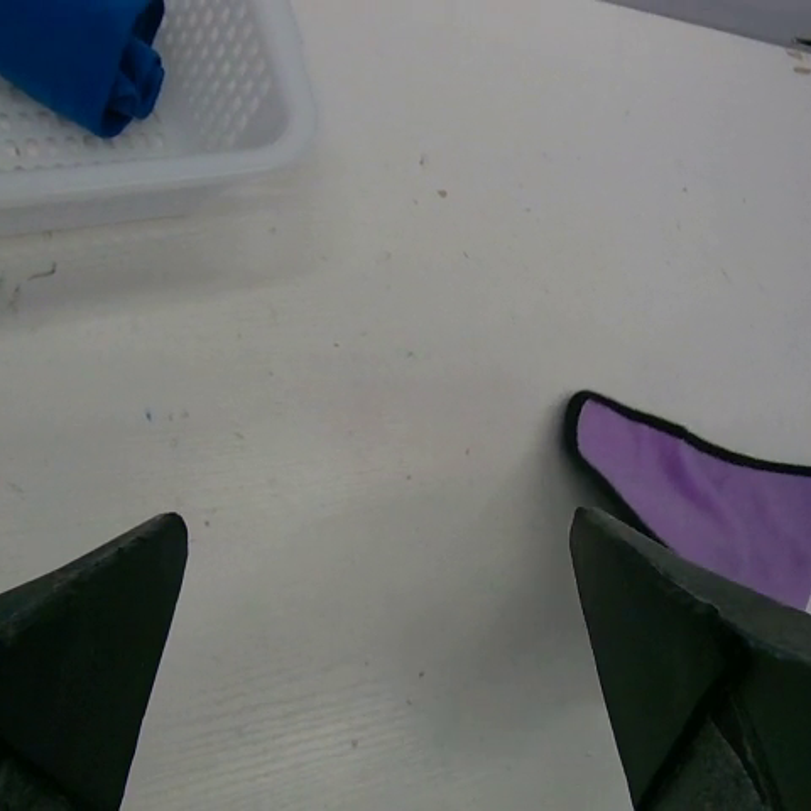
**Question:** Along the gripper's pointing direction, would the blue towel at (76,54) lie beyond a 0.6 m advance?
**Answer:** no

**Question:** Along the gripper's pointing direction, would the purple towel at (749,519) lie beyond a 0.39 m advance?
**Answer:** no

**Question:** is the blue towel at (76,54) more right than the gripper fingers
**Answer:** no

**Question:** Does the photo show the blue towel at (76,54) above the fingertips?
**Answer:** Yes.

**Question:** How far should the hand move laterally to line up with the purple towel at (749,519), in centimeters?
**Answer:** 27 cm to the right, more or less.

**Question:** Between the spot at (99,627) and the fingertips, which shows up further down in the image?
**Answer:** In the image, the spot at (99,627) appears further down.

